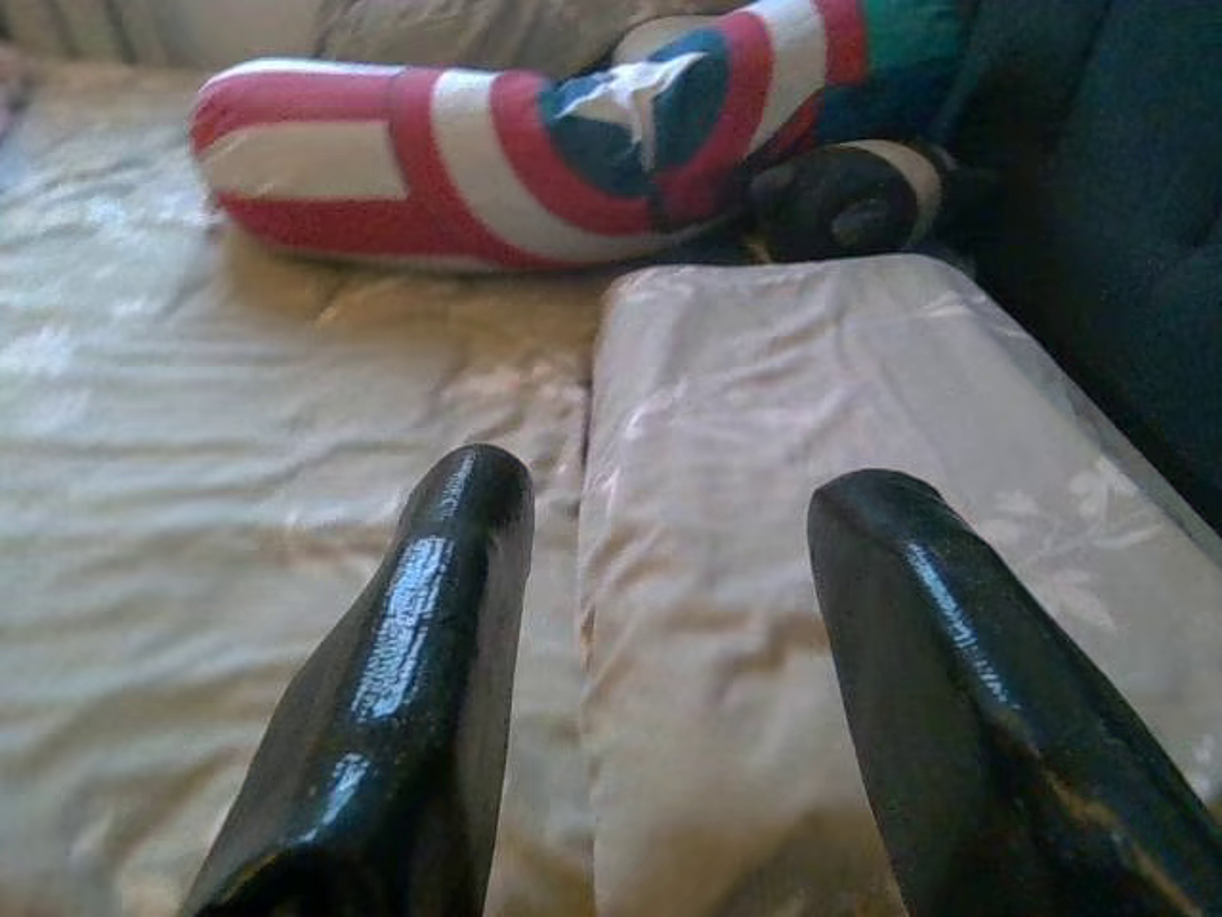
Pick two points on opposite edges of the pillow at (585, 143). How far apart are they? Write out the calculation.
Physical size: about 80.6 cm
Opposite edges: (213, 189), (939, 101)
Size in pixels = sqrt((939 - 213)^2 + (189 - 101)^2) = 731 px
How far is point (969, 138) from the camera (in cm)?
98.0
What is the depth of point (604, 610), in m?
0.448
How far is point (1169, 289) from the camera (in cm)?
69.5
